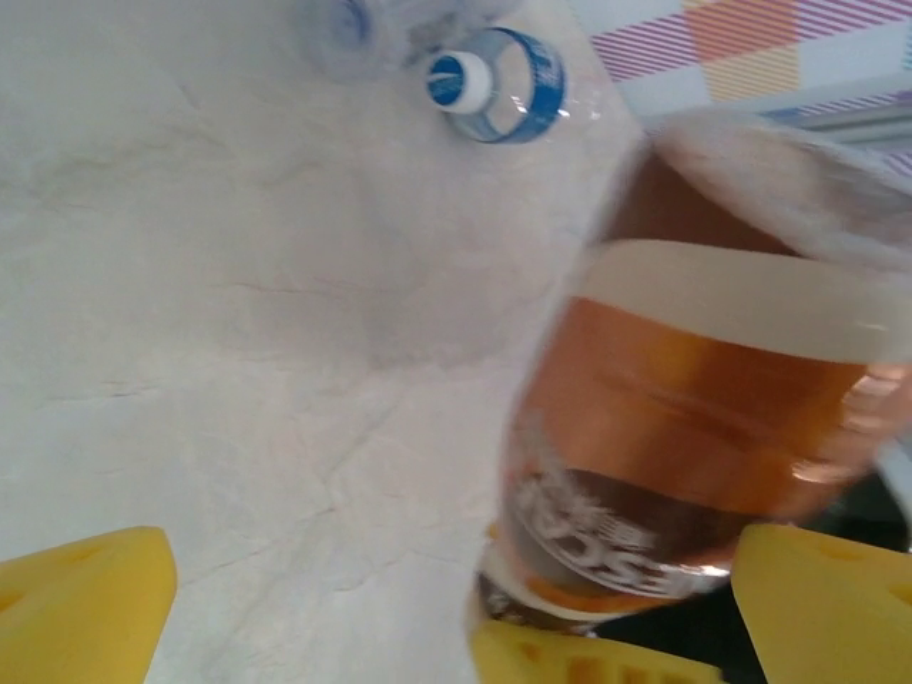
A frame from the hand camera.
Q1. 2.5 centimetres wide hole, the white cap seen at (460, 79) pass or not
A1. No.

Q2. Find the depth of the white cap seen at (460, 79). A rough figure will do.
A2. 29 centimetres.

